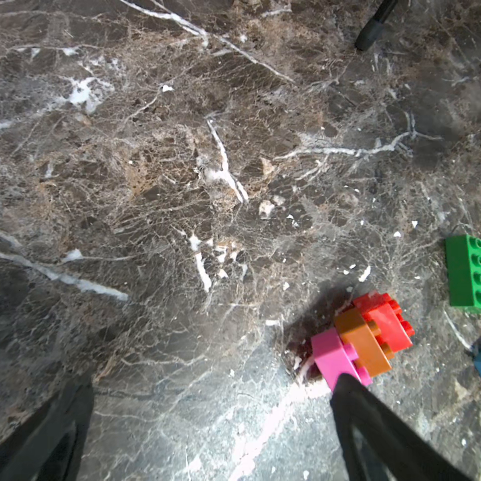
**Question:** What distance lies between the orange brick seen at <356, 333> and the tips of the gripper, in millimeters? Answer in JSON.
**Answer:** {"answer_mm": 131}

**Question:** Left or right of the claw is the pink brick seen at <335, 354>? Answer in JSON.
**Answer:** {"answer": "right"}

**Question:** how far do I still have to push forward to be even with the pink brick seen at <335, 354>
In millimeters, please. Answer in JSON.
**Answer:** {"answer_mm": 58}

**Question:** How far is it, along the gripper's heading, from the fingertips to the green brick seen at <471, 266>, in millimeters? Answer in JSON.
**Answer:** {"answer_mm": 145}

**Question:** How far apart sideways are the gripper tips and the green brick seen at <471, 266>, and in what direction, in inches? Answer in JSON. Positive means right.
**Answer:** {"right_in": 10}

